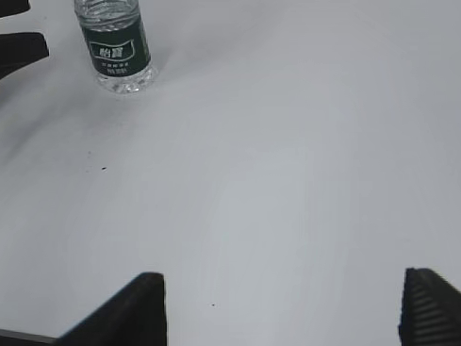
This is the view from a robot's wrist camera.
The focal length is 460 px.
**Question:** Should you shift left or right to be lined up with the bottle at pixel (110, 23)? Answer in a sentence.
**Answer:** With the gripper as reference, the bottle at pixel (110, 23) sits to the left.

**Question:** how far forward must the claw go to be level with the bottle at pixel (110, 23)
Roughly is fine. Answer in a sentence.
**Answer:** In the pointing direction, the distance still to close between the jaws and the bottle at pixel (110, 23) is 37 cm.

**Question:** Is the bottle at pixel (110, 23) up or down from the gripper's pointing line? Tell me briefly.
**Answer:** It's up.

